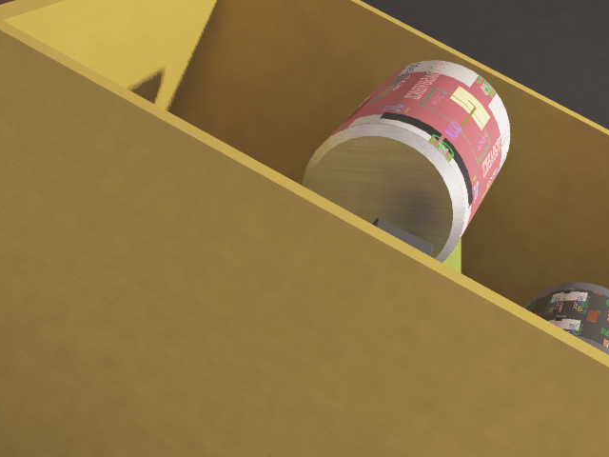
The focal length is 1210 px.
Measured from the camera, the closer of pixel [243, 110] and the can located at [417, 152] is the can located at [417, 152].
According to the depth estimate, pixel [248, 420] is 445 millimetres from the camera.
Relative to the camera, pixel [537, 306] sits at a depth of 589 millimetres.
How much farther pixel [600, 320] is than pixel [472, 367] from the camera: 143 millimetres.
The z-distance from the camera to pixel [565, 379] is 401 millimetres.
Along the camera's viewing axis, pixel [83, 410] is 468 millimetres out.
